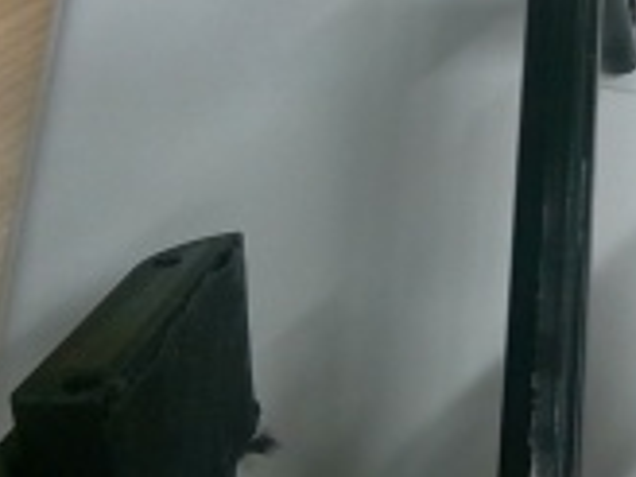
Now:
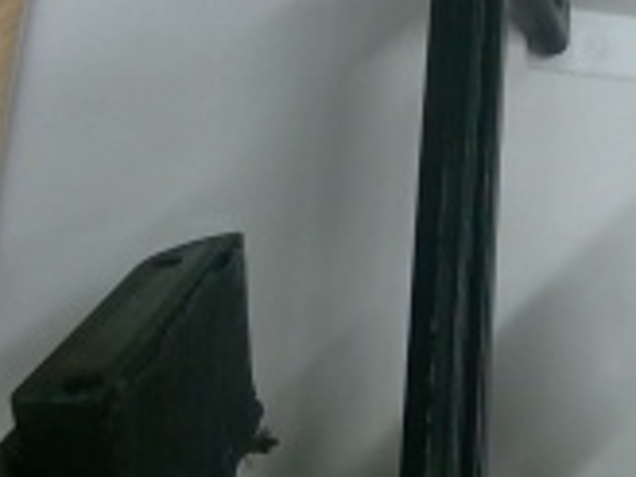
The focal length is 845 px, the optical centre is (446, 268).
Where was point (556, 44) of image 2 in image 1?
[627, 63]
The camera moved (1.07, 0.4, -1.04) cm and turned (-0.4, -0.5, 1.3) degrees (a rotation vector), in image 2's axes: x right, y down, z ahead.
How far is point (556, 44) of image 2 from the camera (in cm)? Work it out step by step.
Same point in image 1: (627, 63)
Lens distortion: small
Without the rotation = (627, 63) rotated by (0.4, 0.5, -1.3) degrees = (630, 52)
Parallax in x = 630 - 556 = 74 px
Pixels from centre = 630 - 446 = 184 px
Depth = (focal length * move right - pixels from centre * move ahead) / parallax = (845 * 1.07 - 184 * (-1.04)) / 74 = (904.15 - (-191.36)) / 74 = 1095.51 / 74 = 14.8 cm
